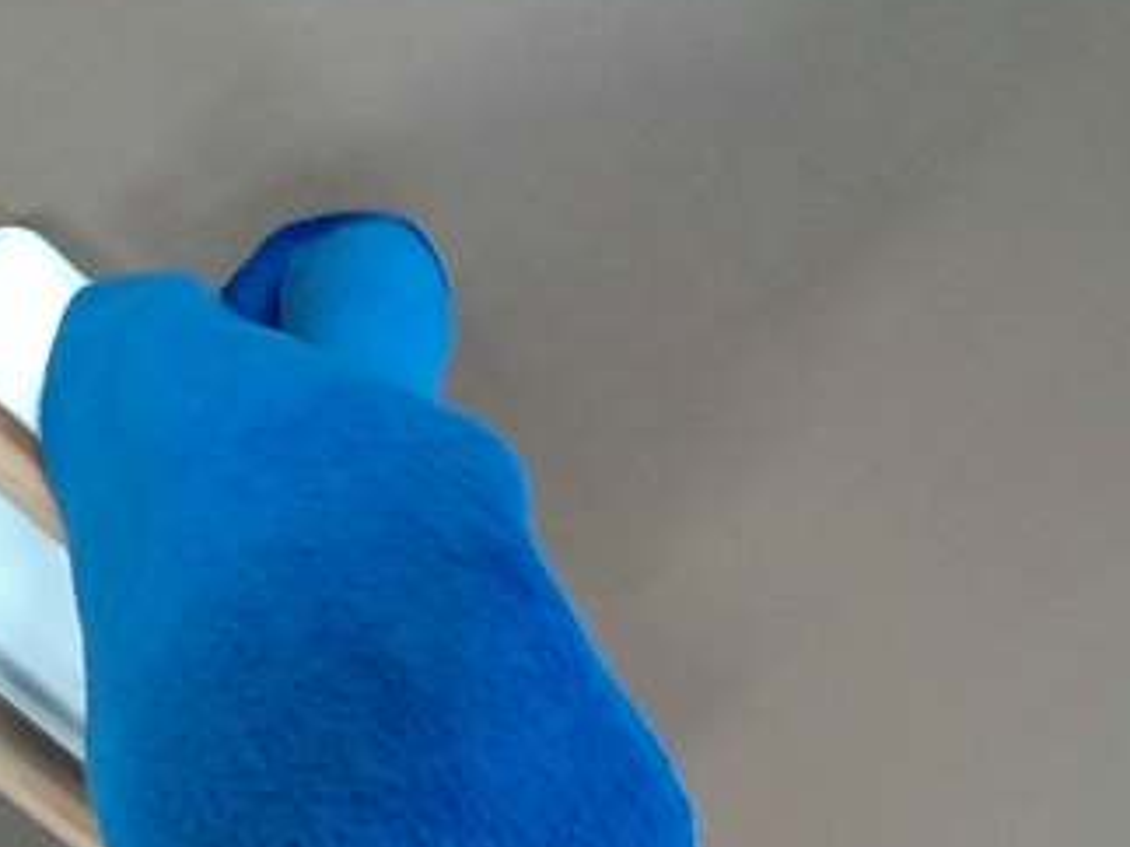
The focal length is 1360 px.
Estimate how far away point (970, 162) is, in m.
0.426
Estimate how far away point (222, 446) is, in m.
0.185
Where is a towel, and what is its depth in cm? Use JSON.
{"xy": [397, 813], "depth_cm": 13.4}
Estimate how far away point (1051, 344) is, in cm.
44.8
